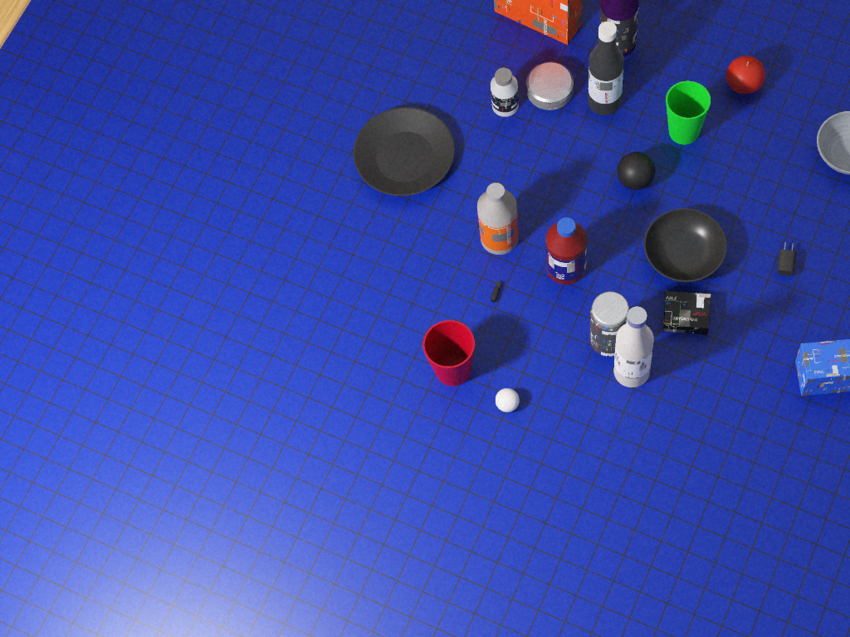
- how far between the surface at 551,5 and the bottle at 504,93
No need to be exact. Tell me briefly.
- ~0.2 m
- From this vantage point, how far off is the surface at 551,5? No need to be exact. Tell me briefly.
- Approximately 2.9 m.
- Need depth of the can at 549,85 from the camera. No need to be exact. Tell me briefly.
- Depth: 2.9 m.
- Not the pixel distance, the real one: how far is the can at 549,85 from the surface at 357,12? No need to be exact. Tell me briefly.
- 0.4 m or so.
- Depth estimate for the bottle at 504,93, please. No need to be exact. Tell me briefly.
- The bottle at 504,93 sits about 2.9 m away.
